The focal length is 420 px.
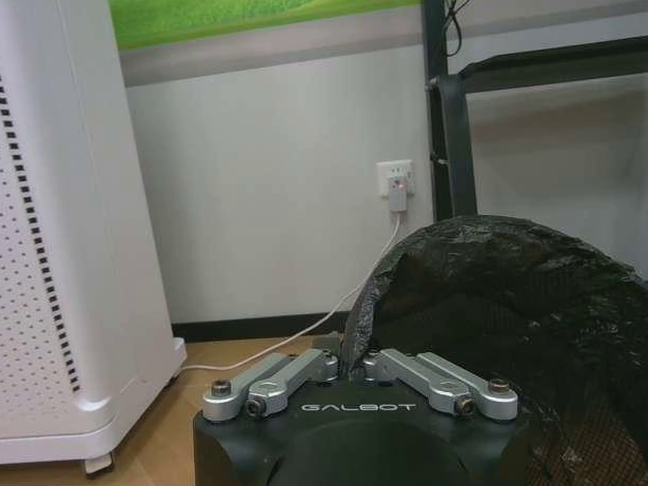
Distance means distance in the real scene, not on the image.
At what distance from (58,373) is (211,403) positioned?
58.6cm

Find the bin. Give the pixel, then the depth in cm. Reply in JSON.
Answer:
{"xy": [513, 339], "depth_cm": 26.3}

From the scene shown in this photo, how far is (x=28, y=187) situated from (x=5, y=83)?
129 millimetres

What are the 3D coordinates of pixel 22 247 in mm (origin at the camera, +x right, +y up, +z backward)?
(-406, -6, -551)

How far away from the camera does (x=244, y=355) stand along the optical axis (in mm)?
1028

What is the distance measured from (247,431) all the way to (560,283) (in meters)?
0.204

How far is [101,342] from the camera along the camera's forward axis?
62.2 cm

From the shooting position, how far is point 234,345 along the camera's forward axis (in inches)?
42.85

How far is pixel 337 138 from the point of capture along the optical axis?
3.274 ft

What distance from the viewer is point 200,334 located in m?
1.126

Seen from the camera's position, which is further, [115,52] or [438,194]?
[438,194]

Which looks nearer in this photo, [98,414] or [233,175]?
[98,414]

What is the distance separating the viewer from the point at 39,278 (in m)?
0.559

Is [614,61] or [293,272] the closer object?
[614,61]

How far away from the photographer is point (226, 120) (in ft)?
3.315

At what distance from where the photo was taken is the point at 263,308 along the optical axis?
43.47 inches

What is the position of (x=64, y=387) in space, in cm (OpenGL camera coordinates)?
(-37.6, -20.9, -59.1)

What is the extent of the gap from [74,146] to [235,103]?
0.465 meters
